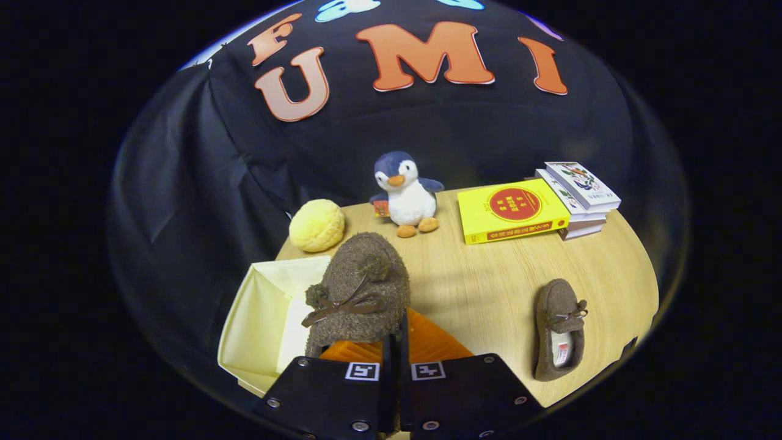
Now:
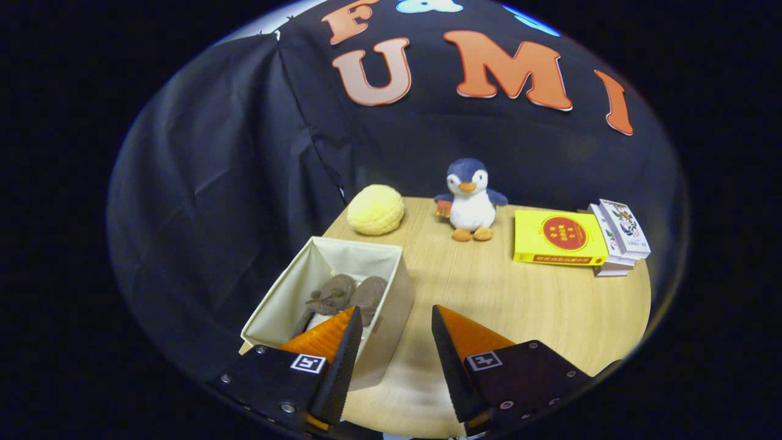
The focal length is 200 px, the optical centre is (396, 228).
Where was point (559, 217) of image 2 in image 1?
[504, 189]
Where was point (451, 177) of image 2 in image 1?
[378, 174]
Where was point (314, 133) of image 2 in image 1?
[249, 160]
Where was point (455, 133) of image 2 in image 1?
[379, 132]
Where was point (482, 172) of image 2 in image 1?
[409, 162]
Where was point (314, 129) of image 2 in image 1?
[248, 156]
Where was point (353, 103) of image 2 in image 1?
[279, 122]
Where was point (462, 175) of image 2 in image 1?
[388, 170]
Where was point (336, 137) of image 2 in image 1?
[270, 159]
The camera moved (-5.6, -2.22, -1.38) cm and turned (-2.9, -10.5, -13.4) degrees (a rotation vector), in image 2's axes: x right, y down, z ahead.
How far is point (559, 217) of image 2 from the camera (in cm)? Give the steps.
Match in image 1: (504, 189)
Lens distortion: too large to triangulate
Depth ≈ 42.4 cm
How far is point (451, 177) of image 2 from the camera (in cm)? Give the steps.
Match in image 1: (378, 174)
Lens distortion: too large to triangulate
Depth ≈ 45.3 cm
